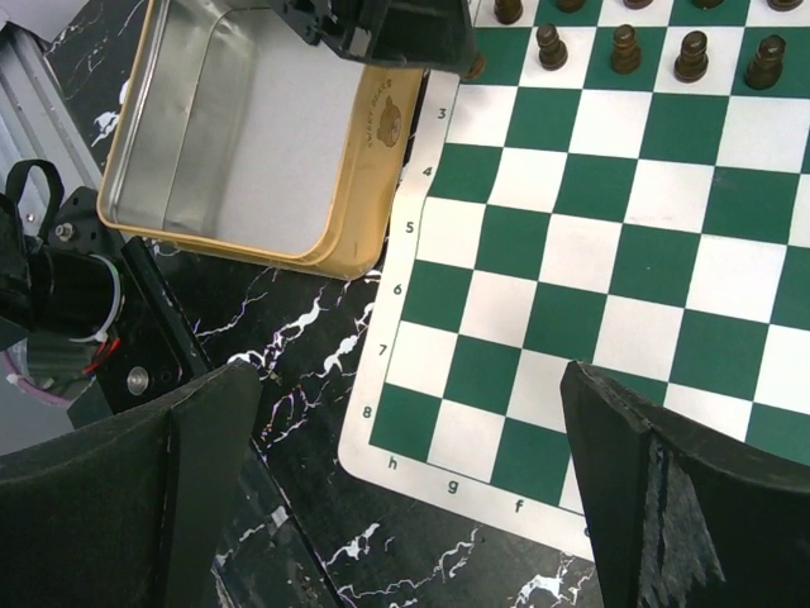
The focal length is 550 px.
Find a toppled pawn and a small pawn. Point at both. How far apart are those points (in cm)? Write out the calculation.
Toppled pawn: pixel (767, 63), depth ≈ 25.2 cm
Small pawn: pixel (625, 57), depth ≈ 28.4 cm
Gap across the image ≈ 5.7 cm
Depth gap = 28.4 − 25.2 = 3.2 cm
Total distance = √(gap across the image² + depth gap²) = √(5.7² + 3.2²) = 6.5 cm
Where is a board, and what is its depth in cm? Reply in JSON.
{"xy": [696, 234], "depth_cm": 26.9}
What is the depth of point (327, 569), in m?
0.32
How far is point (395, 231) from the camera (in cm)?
33.0
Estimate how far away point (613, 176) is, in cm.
28.8
